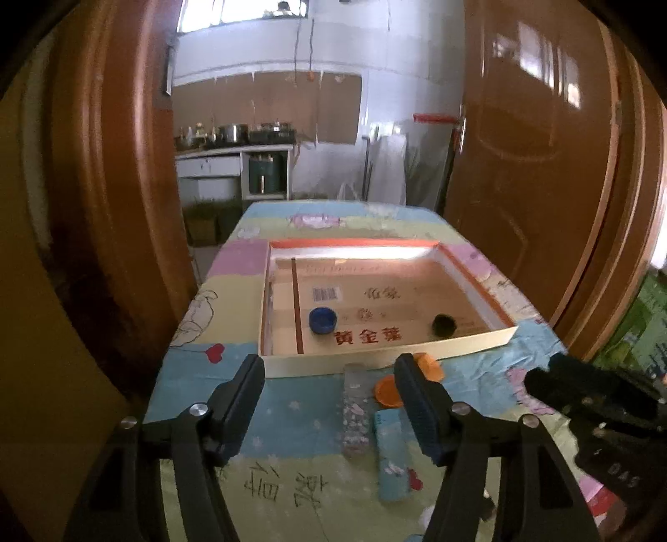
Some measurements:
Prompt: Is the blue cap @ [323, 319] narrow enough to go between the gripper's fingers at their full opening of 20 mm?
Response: no

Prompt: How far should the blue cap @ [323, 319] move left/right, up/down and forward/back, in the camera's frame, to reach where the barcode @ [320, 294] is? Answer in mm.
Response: left by 5 mm, then up by 26 mm, then forward by 47 mm

